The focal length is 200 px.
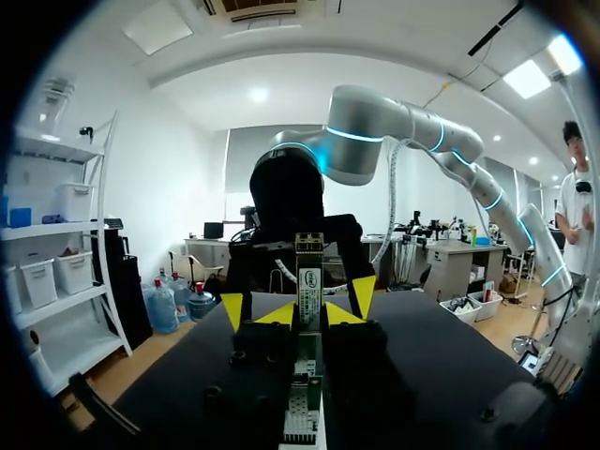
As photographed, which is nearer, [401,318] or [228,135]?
[401,318]

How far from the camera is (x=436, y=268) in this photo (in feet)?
5.480

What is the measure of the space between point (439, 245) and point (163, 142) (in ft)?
11.391

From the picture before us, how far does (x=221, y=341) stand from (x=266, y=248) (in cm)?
30.5

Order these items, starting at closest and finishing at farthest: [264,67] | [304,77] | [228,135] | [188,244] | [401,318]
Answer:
[401,318] → [264,67] → [304,77] → [188,244] → [228,135]

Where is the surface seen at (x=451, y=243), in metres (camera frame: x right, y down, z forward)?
(1.778, 0.176, 2.004)

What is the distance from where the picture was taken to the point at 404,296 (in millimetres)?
591

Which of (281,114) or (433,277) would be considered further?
(281,114)

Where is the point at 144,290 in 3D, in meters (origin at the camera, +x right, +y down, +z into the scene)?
(-1.452, 0.538, 1.226)

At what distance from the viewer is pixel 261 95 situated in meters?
2.010

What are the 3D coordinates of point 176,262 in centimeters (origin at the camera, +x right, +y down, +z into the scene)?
(-145.1, 36.9, 178.4)

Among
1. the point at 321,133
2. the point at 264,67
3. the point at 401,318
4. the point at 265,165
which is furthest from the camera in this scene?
the point at 264,67

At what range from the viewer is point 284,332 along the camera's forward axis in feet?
0.261

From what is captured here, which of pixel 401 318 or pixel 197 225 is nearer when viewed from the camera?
pixel 401 318

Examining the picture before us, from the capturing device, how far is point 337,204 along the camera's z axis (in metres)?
2.980

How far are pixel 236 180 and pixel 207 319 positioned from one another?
295.7cm

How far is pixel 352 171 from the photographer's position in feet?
1.023

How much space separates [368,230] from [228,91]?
2765 millimetres

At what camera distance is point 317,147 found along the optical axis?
31.4 cm

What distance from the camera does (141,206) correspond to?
1.526 meters

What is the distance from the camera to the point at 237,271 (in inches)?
6.80

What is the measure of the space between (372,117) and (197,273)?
2.070 m

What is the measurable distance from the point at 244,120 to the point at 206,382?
128.98 inches
